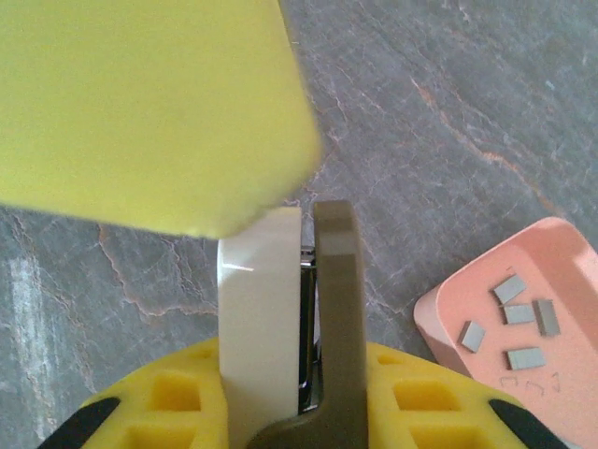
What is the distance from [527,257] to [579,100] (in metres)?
0.20

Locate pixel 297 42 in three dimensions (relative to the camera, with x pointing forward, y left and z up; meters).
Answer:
(0.319, 0.005, 0.157)

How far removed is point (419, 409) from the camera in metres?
0.07

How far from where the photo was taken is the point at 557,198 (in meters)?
0.32

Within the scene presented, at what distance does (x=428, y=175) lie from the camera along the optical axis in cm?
29.8

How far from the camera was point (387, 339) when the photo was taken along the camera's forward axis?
0.806 feet

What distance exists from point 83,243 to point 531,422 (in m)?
0.25

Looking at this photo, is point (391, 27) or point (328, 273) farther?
point (391, 27)

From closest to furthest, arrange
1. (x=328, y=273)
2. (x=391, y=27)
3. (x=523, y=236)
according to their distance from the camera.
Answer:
(x=328, y=273)
(x=523, y=236)
(x=391, y=27)

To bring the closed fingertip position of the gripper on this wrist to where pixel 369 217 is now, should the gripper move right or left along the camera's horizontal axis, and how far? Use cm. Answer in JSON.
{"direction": "right", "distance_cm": 5.0}

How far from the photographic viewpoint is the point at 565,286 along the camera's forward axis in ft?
0.89

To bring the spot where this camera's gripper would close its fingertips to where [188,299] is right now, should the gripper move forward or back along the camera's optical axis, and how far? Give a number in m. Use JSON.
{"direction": "forward", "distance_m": 0.137}

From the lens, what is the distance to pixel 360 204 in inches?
10.89

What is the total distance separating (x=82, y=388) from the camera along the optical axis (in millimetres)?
204

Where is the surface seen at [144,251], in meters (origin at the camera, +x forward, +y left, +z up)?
(0.236, 0.103, -0.019)

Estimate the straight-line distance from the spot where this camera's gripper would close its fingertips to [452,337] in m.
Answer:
0.20

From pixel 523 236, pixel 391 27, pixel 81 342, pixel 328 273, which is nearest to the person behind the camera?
pixel 328 273

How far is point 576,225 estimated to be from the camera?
1.013 ft

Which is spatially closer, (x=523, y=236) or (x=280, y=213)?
(x=280, y=213)

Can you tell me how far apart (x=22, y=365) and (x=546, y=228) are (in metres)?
0.34

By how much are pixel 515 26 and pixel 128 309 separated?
1.482 feet

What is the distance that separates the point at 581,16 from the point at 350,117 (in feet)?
1.08

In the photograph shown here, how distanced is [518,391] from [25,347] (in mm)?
311

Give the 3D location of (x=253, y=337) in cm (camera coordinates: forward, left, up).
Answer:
(6.8, 0.9, -2.2)

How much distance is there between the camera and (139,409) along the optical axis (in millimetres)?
61

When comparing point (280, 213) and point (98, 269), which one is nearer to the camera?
point (280, 213)

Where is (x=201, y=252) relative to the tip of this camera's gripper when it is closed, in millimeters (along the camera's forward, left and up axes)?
(148, 67, 15)
